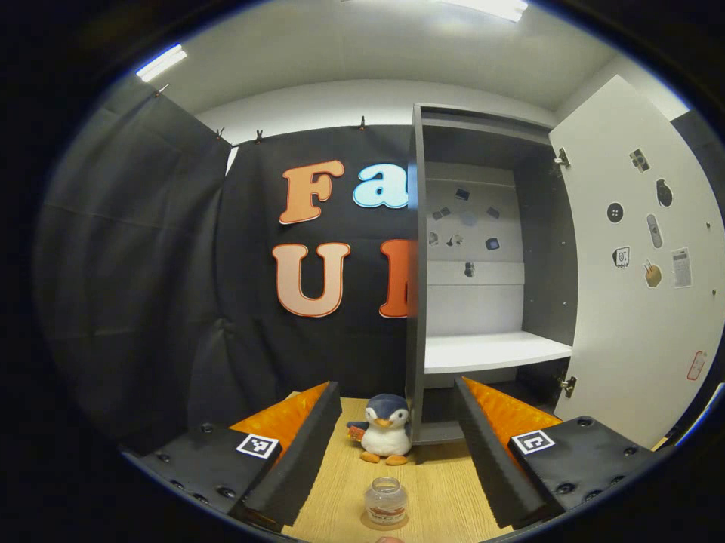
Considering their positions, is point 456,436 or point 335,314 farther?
point 335,314

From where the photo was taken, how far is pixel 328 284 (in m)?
0.890

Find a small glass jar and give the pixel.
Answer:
[386, 501]

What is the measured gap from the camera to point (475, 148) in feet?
1.763

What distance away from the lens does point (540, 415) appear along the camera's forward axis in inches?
2.80

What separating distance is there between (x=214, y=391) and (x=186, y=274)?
0.540 m

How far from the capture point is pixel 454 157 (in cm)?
63.6

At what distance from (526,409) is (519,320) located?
0.696m

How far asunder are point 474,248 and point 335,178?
2.091 ft

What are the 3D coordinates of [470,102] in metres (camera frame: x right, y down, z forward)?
(0.559, -1.091, 0.936)

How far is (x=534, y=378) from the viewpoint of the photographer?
18.83 inches

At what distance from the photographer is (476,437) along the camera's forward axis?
0.254 feet

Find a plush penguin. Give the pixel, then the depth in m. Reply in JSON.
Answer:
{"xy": [386, 437], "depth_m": 0.439}

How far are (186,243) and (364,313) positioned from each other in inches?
30.33

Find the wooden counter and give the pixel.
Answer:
(431, 490)

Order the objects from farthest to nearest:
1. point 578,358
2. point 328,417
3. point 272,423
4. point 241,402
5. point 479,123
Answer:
point 241,402
point 479,123
point 578,358
point 328,417
point 272,423

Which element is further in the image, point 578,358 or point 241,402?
point 241,402

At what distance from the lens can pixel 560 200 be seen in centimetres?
42.2

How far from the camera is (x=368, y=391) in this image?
84.1 cm

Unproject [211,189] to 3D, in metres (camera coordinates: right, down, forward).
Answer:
(-0.699, -0.418, 0.887)
